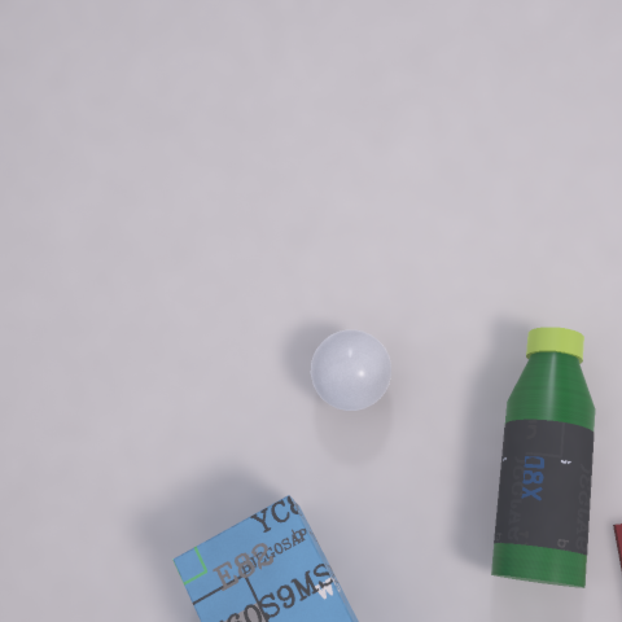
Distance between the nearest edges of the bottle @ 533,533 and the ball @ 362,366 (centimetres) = 6.3 centimetres
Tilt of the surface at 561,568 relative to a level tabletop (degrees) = 18 deg
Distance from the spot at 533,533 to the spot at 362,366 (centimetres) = 11.7 centimetres
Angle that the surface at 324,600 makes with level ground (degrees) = 0 deg
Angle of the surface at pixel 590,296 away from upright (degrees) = 90 deg
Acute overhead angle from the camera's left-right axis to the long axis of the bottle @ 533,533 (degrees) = 81 deg
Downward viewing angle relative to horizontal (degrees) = 71 deg
